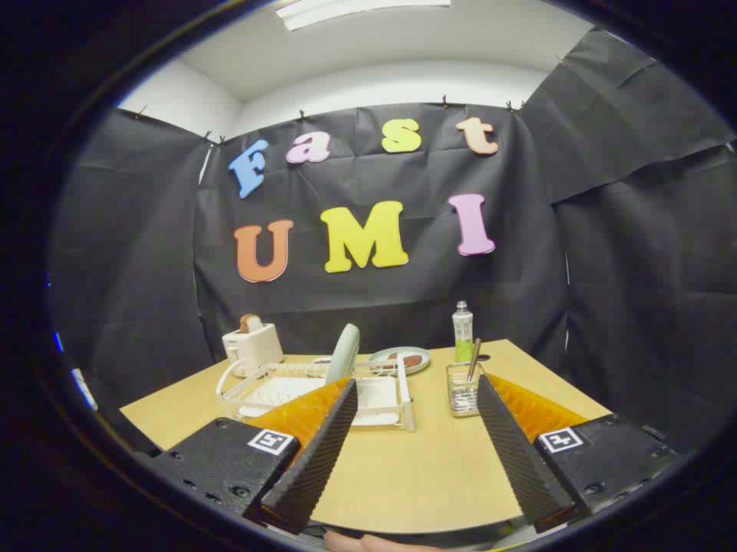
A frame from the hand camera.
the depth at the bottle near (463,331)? 64.7 cm.
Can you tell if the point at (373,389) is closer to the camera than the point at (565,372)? Yes.
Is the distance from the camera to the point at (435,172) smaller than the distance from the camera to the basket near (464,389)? No.
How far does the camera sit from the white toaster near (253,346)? 68.7 cm.
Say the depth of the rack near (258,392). 52.8 cm.
